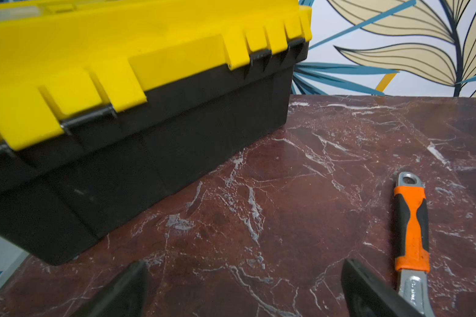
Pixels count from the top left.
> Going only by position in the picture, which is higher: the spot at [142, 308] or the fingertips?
the fingertips
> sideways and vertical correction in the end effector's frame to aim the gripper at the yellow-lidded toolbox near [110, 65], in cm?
left: 8.7 centimetres and up: 7.5 centimetres
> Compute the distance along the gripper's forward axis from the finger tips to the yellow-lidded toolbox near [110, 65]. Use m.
~0.081 metres
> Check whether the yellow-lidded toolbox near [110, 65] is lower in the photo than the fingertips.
no
